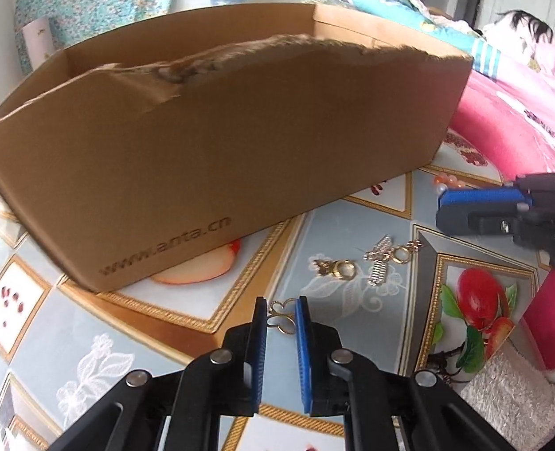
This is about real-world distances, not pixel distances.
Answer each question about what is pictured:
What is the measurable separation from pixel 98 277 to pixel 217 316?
0.223 ft

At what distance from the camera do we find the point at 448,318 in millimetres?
129

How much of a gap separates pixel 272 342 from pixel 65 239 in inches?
4.27

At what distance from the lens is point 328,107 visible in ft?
0.39

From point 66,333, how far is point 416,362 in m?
0.20

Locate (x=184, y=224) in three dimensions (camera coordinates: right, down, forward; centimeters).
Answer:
(-4.5, -0.1, 12.7)

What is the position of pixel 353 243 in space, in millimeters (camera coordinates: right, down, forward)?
(47, 11, 162)

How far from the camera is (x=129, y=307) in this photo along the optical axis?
129 millimetres

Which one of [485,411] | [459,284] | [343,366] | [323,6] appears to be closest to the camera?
[343,366]

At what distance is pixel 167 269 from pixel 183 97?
98 mm

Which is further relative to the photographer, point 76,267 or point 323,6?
point 323,6

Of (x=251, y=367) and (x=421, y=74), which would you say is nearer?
(x=251, y=367)

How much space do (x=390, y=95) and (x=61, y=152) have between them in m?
0.16

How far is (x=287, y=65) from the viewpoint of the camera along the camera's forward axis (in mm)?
91

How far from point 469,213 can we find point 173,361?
16.4cm

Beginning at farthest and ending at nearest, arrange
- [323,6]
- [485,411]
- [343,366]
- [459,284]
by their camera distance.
[323,6] > [459,284] > [485,411] > [343,366]

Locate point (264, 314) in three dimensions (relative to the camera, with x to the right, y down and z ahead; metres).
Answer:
(-0.005, 0.036, 0.105)

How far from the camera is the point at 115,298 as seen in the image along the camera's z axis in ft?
0.43

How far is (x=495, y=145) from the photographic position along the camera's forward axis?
0.868ft

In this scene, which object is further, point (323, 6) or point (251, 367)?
point (323, 6)

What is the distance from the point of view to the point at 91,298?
0.13 meters

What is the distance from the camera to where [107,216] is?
0.10 meters

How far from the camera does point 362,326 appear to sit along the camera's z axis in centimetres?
12.8
